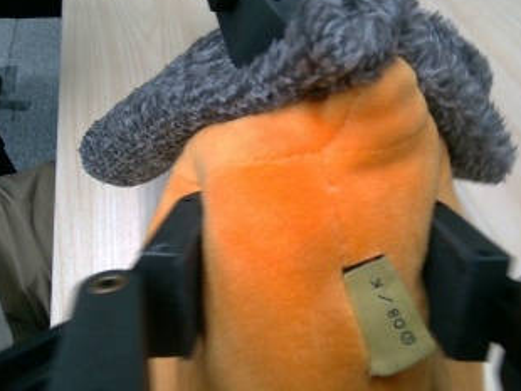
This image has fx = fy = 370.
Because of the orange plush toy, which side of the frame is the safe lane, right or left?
left
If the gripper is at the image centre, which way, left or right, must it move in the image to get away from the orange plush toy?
left
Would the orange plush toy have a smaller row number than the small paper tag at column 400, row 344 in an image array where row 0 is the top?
yes
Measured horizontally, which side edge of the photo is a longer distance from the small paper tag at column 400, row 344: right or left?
left
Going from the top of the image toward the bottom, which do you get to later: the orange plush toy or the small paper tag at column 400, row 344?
the small paper tag
